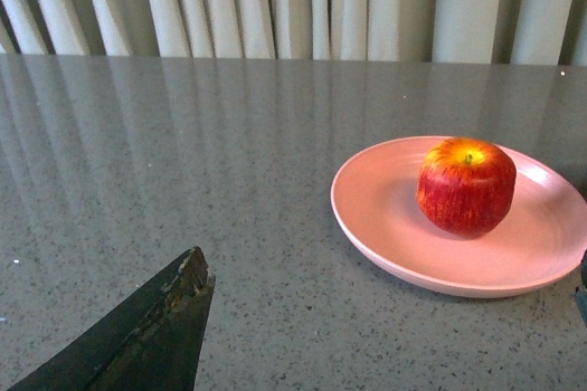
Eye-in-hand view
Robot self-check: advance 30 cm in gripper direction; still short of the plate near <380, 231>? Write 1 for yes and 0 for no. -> 0
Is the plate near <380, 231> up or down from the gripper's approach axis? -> down
